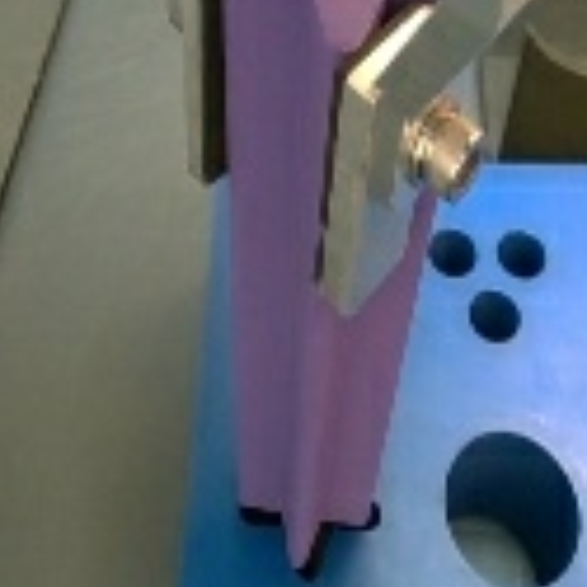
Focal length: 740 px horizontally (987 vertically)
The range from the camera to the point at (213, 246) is 0.295 m.
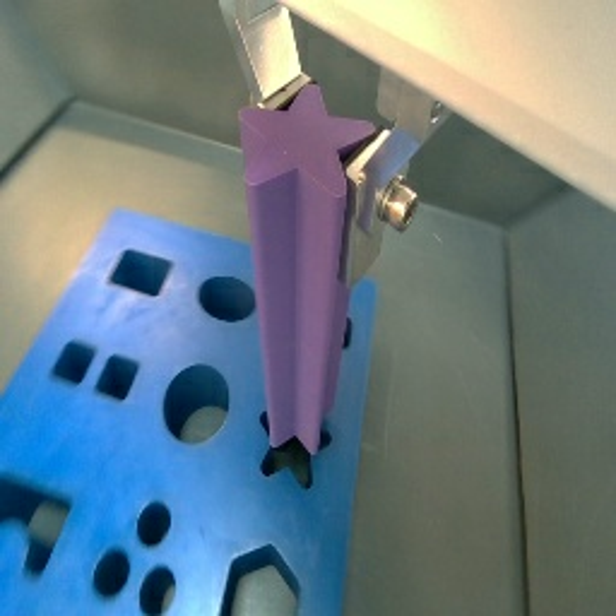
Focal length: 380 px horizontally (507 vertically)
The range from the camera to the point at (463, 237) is 0.406 m.
